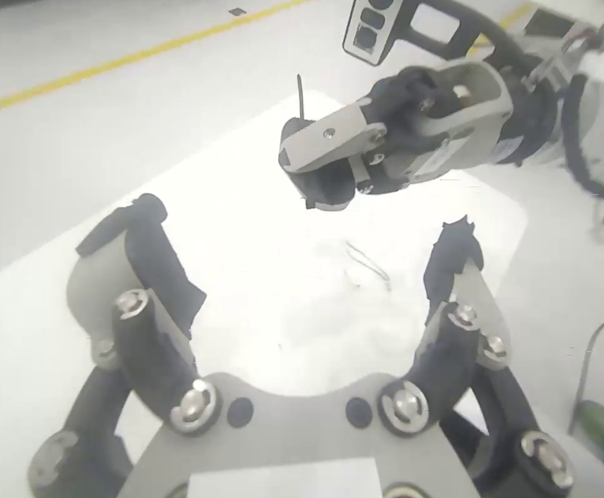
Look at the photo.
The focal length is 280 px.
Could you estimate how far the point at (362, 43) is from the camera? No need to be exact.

19 centimeters.

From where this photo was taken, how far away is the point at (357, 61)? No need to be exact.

194 centimeters.

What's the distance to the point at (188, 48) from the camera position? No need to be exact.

184 centimeters.

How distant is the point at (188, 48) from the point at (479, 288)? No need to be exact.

244 centimeters.

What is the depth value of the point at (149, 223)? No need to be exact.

9 centimeters.

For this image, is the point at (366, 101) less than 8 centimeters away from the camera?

No.

